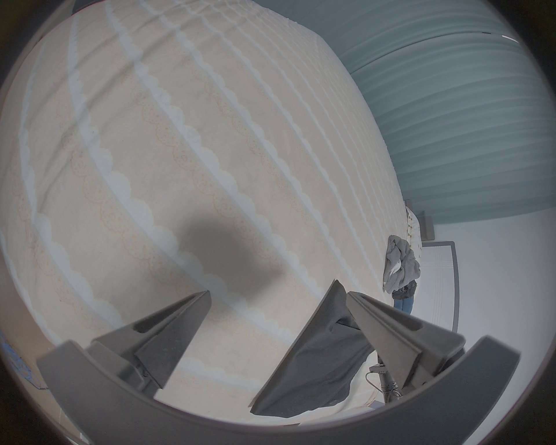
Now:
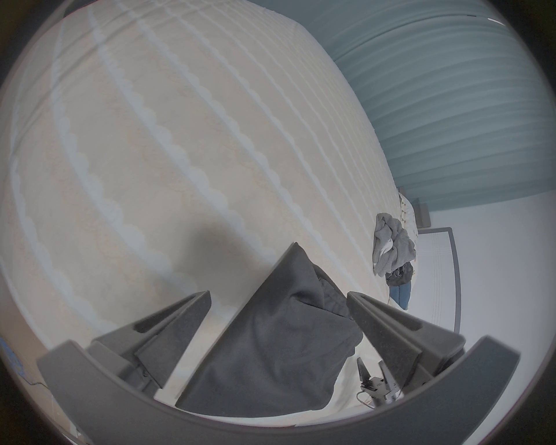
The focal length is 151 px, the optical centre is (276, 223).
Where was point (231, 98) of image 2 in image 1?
[293, 154]
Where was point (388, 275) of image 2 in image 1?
[395, 291]
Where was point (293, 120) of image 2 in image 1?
[335, 167]
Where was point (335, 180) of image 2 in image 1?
[361, 217]
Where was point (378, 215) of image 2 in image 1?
[389, 237]
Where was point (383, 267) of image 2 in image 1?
[392, 286]
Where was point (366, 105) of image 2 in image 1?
[379, 120]
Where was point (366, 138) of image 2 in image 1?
[381, 160]
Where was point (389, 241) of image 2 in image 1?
[398, 262]
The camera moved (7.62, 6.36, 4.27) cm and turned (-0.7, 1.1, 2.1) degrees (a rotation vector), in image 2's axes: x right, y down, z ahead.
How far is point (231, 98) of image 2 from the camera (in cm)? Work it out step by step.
In image 1: (293, 154)
Lens distortion: too large to triangulate
Depth by eye ≈ 16.0 cm
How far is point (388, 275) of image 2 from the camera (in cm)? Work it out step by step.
In image 1: (395, 291)
Lens distortion: too large to triangulate
Depth by eye ≈ 49.7 cm
